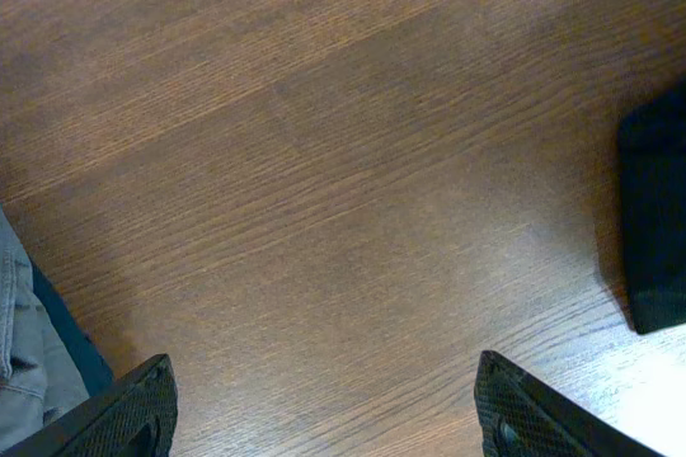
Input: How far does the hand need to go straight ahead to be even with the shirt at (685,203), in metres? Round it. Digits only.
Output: 0.18
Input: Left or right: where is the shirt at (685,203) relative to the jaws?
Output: right
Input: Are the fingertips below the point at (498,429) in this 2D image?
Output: no
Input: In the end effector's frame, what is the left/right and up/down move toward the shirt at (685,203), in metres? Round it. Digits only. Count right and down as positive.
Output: 0.24, 0.03
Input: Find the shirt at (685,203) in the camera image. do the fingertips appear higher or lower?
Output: lower
